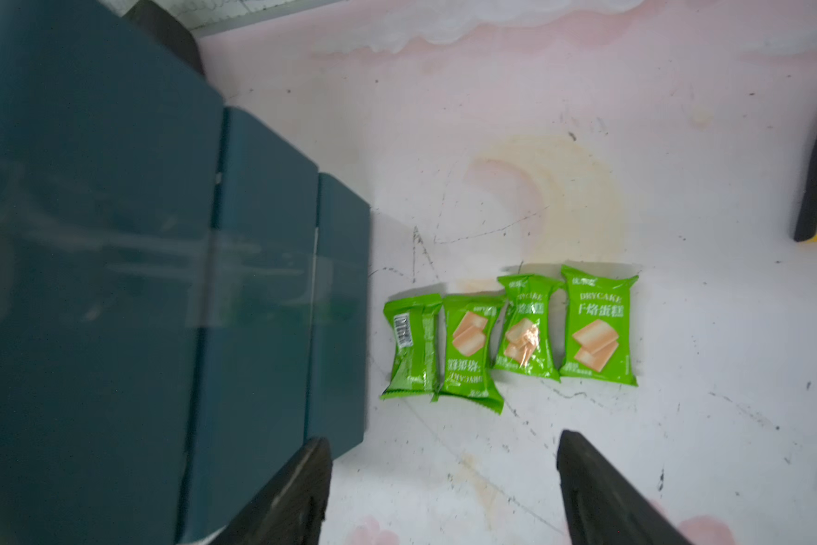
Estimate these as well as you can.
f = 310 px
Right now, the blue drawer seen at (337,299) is 17.3cm from the gripper tips.
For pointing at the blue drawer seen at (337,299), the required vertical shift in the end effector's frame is down.
